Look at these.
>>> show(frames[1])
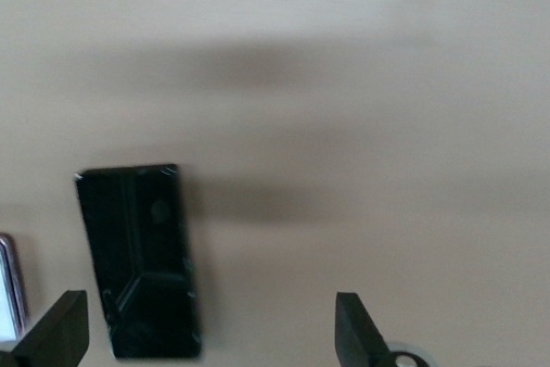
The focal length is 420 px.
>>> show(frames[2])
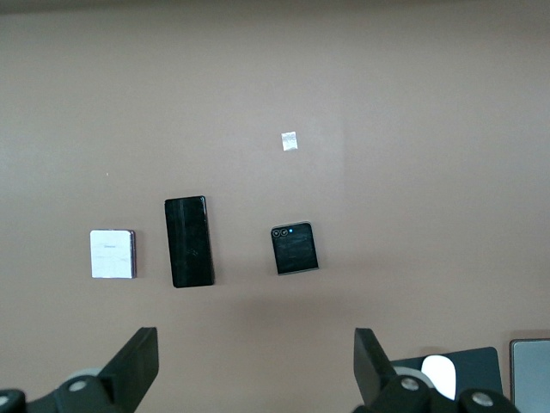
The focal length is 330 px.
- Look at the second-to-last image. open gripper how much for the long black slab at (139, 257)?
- 72 millimeters
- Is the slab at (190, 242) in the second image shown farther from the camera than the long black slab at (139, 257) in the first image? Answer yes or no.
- yes
